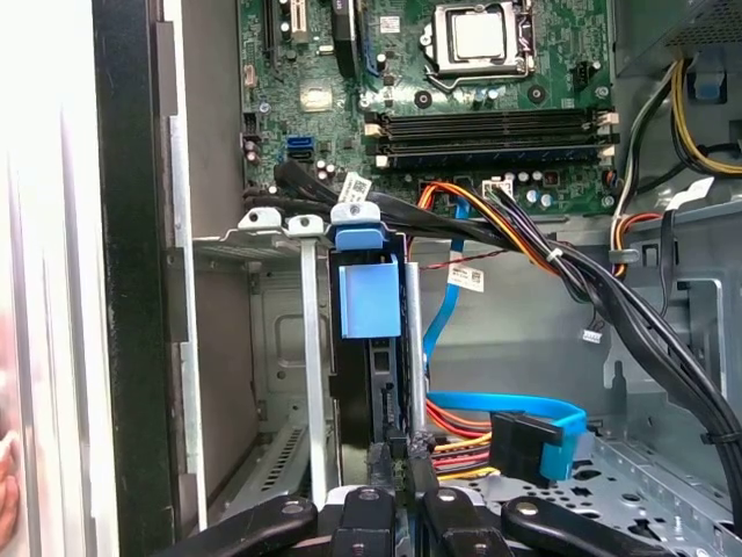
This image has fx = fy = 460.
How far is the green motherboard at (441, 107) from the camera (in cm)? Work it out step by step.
Real size ≈ 24.0 cm
Endpoints: (244, 107), (610, 107)
Size in pixels = 610 − 244 = 366 px
Distance from the camera = focal length × real size / size in pixels = 460 × 24.0 / 366 = 30.2 cm
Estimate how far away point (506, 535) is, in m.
0.10
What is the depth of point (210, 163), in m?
0.24
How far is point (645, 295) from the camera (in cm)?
25.4
